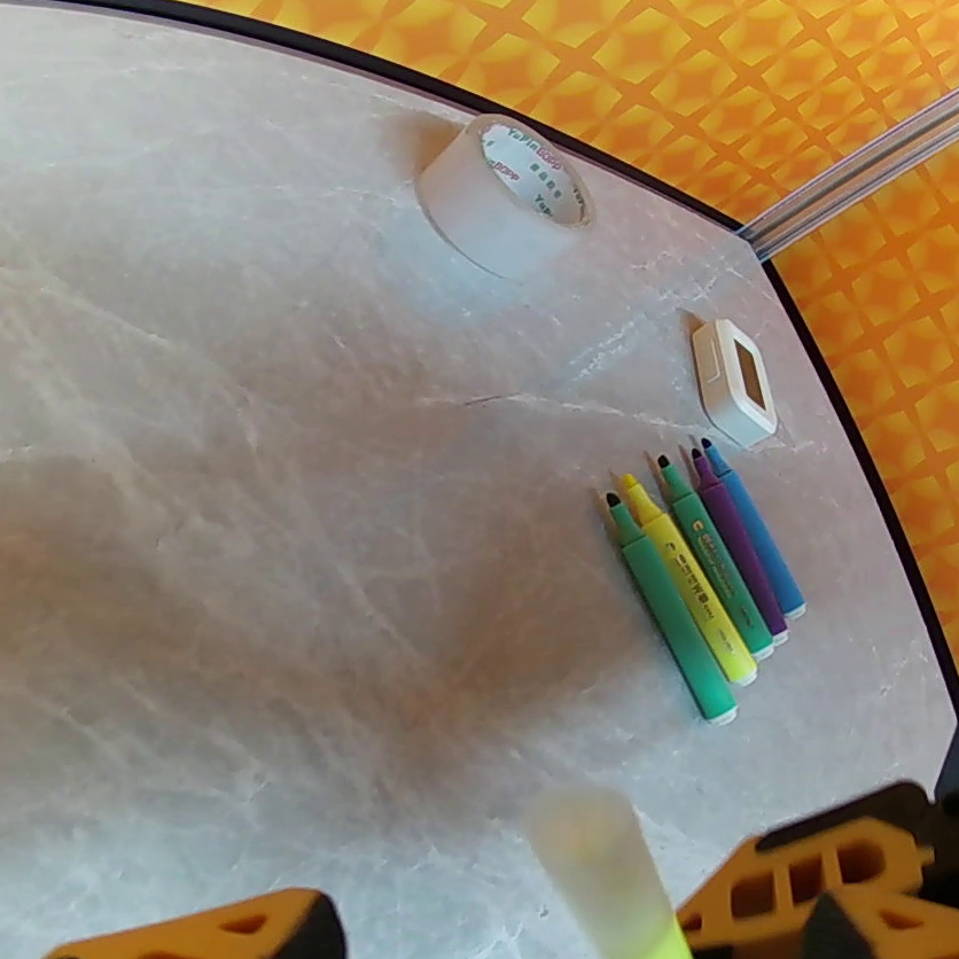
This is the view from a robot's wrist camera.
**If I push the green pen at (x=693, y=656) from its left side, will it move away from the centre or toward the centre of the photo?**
away from the centre

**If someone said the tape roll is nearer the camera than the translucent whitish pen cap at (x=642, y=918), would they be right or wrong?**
wrong

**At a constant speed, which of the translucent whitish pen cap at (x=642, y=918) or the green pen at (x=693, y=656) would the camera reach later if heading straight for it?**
the green pen

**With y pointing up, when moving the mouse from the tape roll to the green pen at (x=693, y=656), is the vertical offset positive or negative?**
negative

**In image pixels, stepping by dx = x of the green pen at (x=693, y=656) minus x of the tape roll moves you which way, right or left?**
right

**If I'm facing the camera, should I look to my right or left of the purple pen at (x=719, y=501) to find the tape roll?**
right

